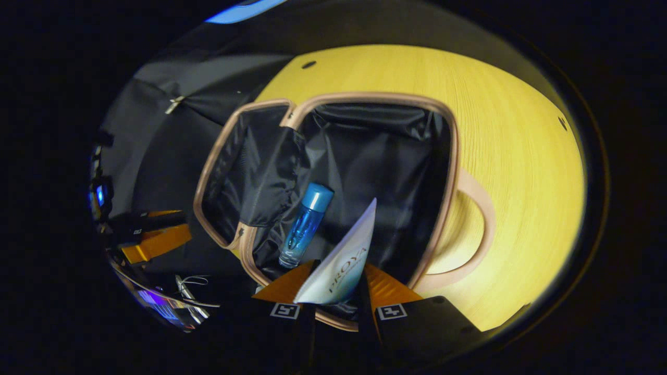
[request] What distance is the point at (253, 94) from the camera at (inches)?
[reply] 23.2 in, roughly.
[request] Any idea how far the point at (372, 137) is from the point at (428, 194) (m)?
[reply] They're about 0.139 m apart.
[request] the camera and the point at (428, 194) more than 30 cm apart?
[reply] Nope.
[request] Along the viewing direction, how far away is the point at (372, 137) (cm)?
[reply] I'd estimate 25.5 cm.
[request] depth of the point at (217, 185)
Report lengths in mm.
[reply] Around 309 mm.
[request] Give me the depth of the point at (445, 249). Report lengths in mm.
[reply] Its depth is about 194 mm.
